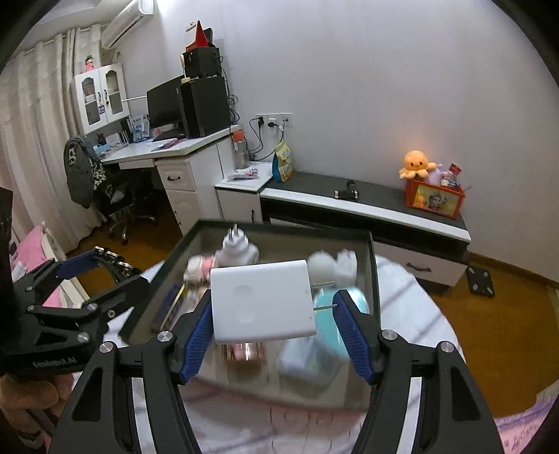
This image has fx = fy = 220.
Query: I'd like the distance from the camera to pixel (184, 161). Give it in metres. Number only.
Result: 1.013
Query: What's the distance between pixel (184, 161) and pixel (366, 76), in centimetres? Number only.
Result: 108.4
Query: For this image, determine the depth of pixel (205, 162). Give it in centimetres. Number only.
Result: 113.1
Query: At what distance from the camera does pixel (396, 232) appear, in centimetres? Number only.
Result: 94.3
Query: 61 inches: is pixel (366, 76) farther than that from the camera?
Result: nope
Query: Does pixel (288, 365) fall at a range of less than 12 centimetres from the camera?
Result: nope
